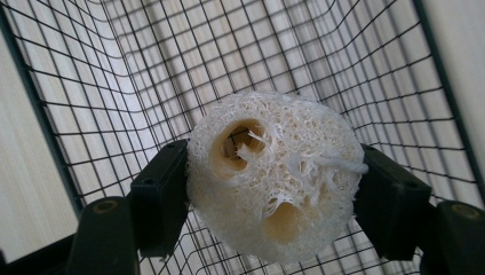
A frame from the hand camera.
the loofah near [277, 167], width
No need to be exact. 2 inches
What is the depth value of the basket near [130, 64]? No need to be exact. 7 inches
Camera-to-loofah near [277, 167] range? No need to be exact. 3 inches
